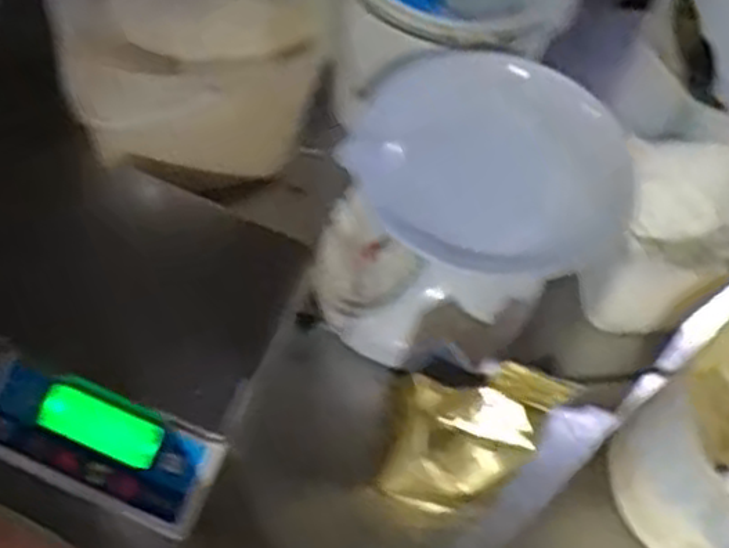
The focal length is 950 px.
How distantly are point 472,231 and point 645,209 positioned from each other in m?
0.227

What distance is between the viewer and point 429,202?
0.694 meters

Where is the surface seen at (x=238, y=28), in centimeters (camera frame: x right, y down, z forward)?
(-10.9, -20.5, 81.4)

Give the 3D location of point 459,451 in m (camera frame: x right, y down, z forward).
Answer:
(0.066, 0.126, 0.664)

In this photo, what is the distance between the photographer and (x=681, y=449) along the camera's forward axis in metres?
0.687

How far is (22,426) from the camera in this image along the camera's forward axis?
66.3 cm

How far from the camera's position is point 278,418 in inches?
29.38

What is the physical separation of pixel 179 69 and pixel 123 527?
1.168 feet

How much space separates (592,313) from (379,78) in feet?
0.883

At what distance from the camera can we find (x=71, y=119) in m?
0.792

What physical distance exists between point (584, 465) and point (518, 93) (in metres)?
0.302

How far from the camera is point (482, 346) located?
765 mm

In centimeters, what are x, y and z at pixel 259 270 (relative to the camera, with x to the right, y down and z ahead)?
(-8.0, -0.1, 70.4)

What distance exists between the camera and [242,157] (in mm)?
872

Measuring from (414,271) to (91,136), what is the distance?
11.67 inches

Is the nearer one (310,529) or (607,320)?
(310,529)

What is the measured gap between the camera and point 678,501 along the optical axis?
0.652m

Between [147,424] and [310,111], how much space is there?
0.322 m

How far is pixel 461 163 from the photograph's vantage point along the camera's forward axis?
703 millimetres
